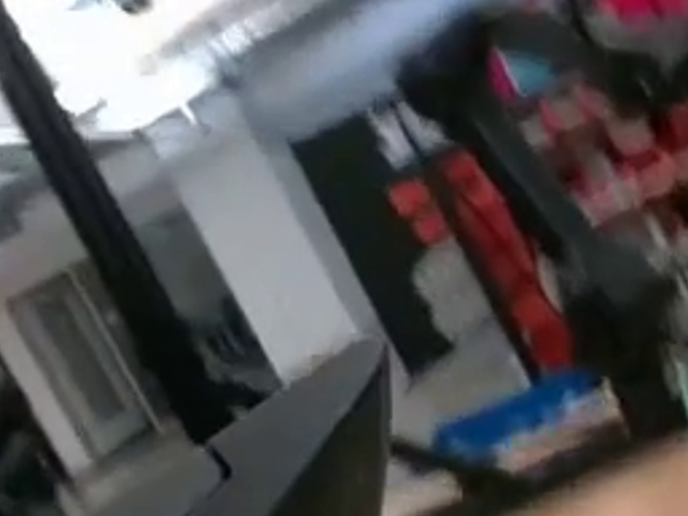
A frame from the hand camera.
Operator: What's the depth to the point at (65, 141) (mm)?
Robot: 792 millimetres
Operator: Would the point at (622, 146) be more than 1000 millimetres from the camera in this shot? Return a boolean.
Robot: True
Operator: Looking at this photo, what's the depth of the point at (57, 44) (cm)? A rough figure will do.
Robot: 429 centimetres
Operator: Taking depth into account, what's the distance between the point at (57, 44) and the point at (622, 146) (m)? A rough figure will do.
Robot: 2.96 metres
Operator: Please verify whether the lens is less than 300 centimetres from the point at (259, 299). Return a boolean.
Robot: False
